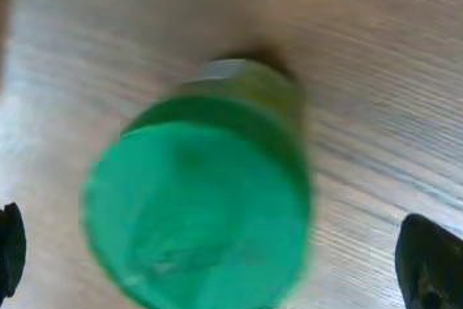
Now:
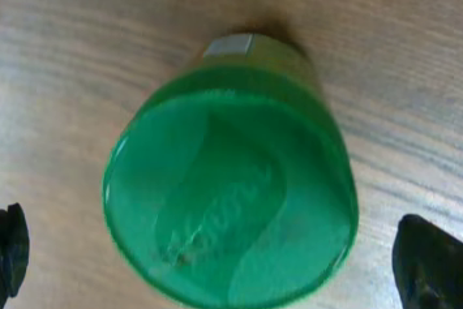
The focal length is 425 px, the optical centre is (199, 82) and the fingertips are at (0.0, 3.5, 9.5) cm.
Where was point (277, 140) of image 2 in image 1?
[237, 169]
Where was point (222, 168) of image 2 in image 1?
[188, 192]
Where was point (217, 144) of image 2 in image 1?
[184, 170]
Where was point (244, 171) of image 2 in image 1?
[209, 196]
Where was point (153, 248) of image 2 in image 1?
[127, 260]
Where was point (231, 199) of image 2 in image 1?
[197, 220]
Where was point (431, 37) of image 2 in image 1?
[416, 66]
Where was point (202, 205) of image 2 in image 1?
[171, 224]
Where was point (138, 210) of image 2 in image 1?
[114, 225]
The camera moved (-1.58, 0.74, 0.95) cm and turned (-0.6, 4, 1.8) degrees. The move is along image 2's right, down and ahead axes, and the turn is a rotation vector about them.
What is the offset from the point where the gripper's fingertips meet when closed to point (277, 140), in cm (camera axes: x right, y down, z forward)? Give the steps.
Match in image 1: (237, 169)
Lens distortion: small
With the camera's turn undone = (237, 169) rotated by (0.6, -4, -1.8) degrees = (210, 163)
Parallax in x = 210 - 277 = -67 px
Pixels from centre = 210 - 199 = 11 px
Depth = (focal length × move right - pixels from centre × move ahead) / parallax = (425 × (-1.58) - 11 × 0.95) / (-67) = (-671.5 - 10.45) / (-67) = -681.95 / (-67) = 10.2 cm
Right of the camera = (x - centre x) × depth / focal length = (277 - 199) × 10.2 / 425 = 1.9 cm
Down from the camera = (y - centre y) × depth / focal length = (140 - 82) × 10.2 / 425 = 1.4 cm
From the fingertips = (right, down, depth) - fingertips = (1.9, 1.4, 10.2) - (0.0, 3.5, 9.5) = (1.9, -2.1, 0.7) cm
If I closed now, would that point be between the fingertips? no
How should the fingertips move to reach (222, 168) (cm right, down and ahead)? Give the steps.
Match in image 1: (188, 192)
Lens distortion: small
With the camera's turn undone = (188, 192) rotated by (0.6, -4, -1.8) degrees = (162, 188)
Parallax in x = 162 - 222 = -60 px
Pixels from centre = 162 - 199 = -37 px
Depth = (focal length × move right - pixels from centre × move ahead) / parallax = (425 × (-1.58) - (-37) × 0.95) / (-60) = (-671.5 - (-35.15)) / (-60) = -636.35 / (-60) = 10.6 cm
Right of the camera = (x - centre x) × depth / focal length = (222 - 199) × 10.6 / 425 = 0.6 cm
Down from the camera = (y - centre y) × depth / focal length = (168 - 82) × 10.6 / 425 = 2.1 cm
From the fingertips = (right, down, depth) - fingertips = (0.6, 2.1, 10.6) - (0.0, 3.5, 9.5) = (0.6, -1.4, 1.1) cm
If I closed now, would that point be between the fingertips? no
